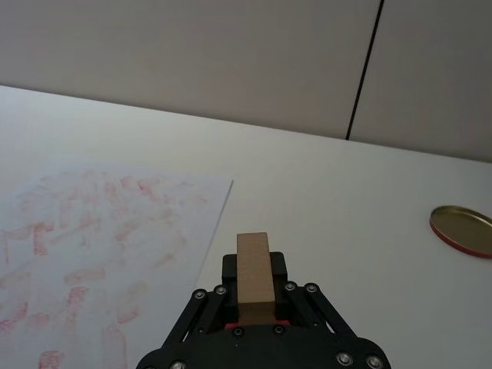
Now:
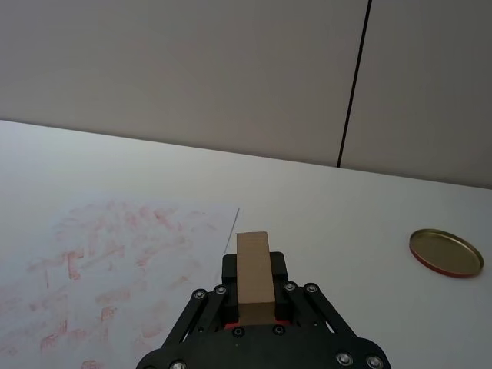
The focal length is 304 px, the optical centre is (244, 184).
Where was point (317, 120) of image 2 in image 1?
[324, 85]
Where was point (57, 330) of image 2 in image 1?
[13, 315]
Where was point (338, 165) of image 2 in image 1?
[347, 137]
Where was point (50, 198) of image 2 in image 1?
[20, 165]
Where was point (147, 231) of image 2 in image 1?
[129, 202]
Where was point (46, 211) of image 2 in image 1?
[14, 179]
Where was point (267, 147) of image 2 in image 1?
[267, 116]
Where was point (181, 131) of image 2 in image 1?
[172, 96]
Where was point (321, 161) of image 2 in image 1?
[329, 132]
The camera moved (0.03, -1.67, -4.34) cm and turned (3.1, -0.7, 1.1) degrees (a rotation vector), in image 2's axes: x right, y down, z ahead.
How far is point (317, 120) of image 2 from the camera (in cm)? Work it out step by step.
Same point in image 1: (324, 85)
Lens distortion: small
Corrected for the turn = (324, 85) rotated by (-3.1, 0.7, -1.1) degrees = (325, 101)
Disparity in y = 101 - 120 = -19 px
Pixels from centre = 101 - 184 = -83 px
Depth = (focal length × move down - pixels from centre × move ahead) / disparity = (304 × (-1.67) - (-83) × (-4.34)) / (-19) = (-507.68 - 360.22) / (-19) = -867.9 / (-19) = 45.7 cm
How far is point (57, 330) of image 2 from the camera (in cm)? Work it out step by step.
Same point in image 1: (13, 315)
Lens distortion: small
Corrected for the turn = (13, 315) rotated by (-3.1, 0.7, -1.1) degrees = (16, 338)
Disparity in x = 16 - 57 = -41 px
Pixels from centre = 16 - 244 = -228 px
Depth = (focal length × move right - pixels from centre × move ahead) / disparity = (304 × 0.03 - (-228) × (-4.34)) / (-41) = (9.12 - 989.52) / (-41) = -980.4 / (-41) = 23.9 cm
